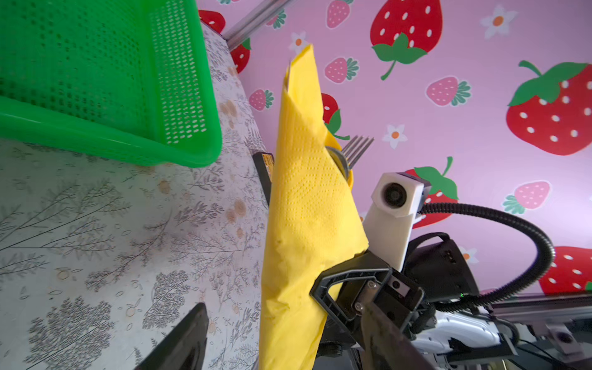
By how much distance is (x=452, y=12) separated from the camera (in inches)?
21.00

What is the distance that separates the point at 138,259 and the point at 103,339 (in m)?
0.077

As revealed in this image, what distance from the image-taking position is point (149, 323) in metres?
0.230

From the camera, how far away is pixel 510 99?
525 millimetres

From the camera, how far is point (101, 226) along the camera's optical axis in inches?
8.64

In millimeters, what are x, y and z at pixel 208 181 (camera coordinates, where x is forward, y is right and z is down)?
(393, -168, -5)

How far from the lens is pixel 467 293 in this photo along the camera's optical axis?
0.697 feet

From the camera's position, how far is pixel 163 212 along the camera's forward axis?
11.45 inches

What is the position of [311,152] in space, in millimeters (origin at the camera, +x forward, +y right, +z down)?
(97, 7, -14)

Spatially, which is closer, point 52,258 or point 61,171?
point 52,258

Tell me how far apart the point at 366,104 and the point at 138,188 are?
58.7 cm

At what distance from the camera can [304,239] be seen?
0.372 feet

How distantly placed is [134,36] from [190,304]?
0.402 metres

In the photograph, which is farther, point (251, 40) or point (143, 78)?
point (251, 40)

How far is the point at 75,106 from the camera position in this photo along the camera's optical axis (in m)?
0.232

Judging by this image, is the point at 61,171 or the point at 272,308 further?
the point at 61,171

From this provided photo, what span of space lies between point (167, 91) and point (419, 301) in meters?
0.415
